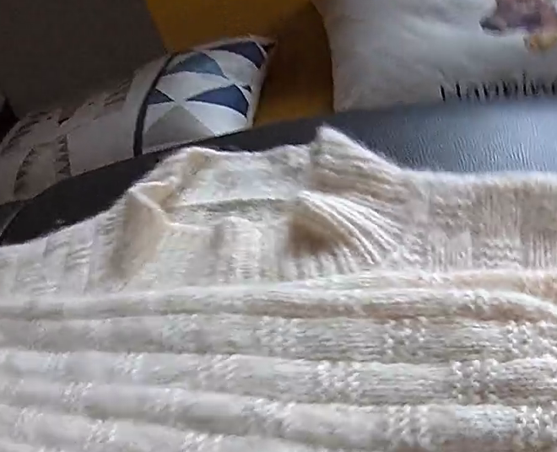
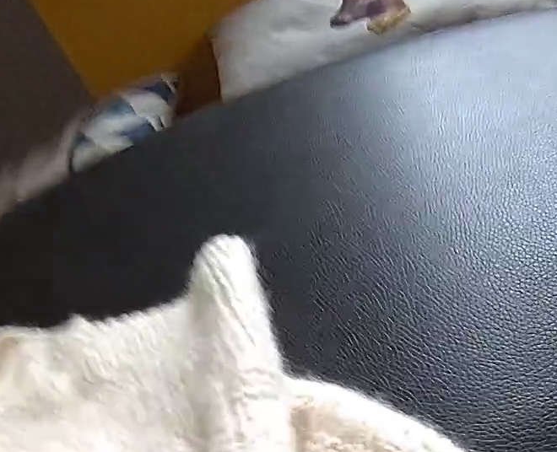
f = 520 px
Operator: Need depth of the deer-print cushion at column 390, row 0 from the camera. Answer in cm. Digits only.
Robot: 60.5
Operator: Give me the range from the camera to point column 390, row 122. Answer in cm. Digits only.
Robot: 28.2
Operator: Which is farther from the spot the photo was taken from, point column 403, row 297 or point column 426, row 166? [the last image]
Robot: point column 426, row 166
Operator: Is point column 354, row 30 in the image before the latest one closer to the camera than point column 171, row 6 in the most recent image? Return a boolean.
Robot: true
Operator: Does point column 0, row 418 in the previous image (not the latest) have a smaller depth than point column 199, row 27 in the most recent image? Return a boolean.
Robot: true
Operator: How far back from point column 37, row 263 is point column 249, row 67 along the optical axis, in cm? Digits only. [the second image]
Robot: 30.8
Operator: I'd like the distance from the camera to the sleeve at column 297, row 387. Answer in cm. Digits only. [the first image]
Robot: 15.8
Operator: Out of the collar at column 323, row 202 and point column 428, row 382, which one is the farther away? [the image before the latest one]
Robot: collar at column 323, row 202
